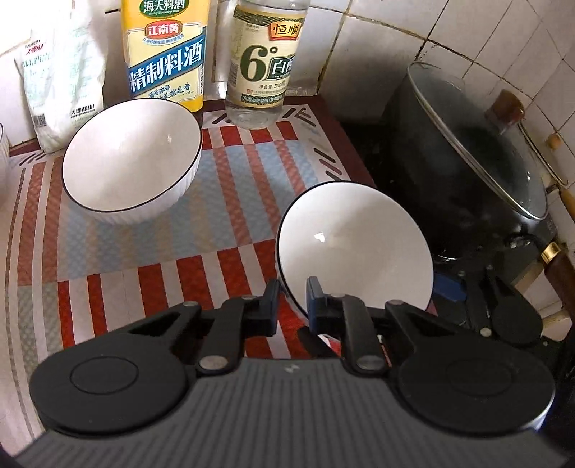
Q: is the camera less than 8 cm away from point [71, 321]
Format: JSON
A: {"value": false}
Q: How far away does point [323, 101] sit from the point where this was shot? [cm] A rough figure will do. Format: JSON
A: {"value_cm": 34}
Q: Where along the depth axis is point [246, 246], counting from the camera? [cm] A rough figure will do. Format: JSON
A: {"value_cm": 22}
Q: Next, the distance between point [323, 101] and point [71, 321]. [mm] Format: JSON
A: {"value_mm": 380}
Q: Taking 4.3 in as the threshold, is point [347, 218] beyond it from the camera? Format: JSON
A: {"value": true}
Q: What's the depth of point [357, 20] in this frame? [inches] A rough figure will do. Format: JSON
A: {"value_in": 10}
